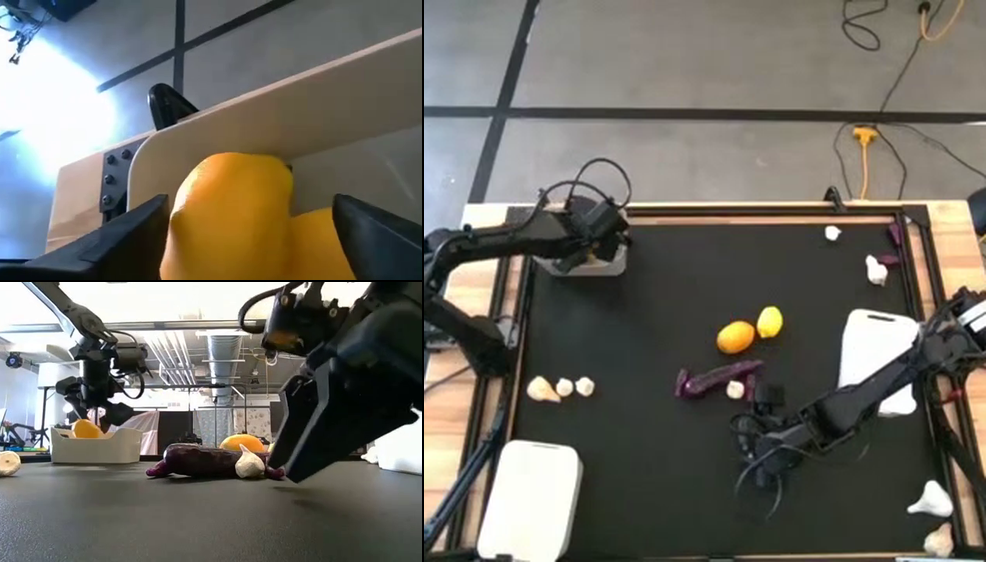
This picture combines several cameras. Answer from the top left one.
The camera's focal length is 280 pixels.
The horizontal offset in the image from the tool tip to the yellow-orange citrus fruit located at 225,224 is 11 mm left.
